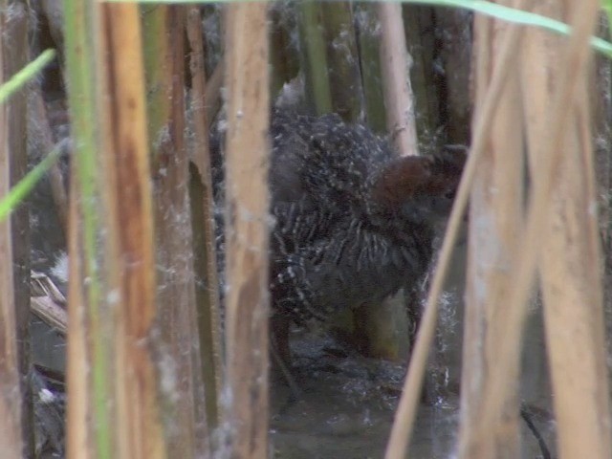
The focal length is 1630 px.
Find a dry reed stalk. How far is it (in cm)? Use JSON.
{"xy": [204, 228], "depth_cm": 70.2}
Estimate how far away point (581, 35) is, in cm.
53.4
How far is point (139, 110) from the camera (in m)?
0.591
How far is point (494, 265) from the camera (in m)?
0.594
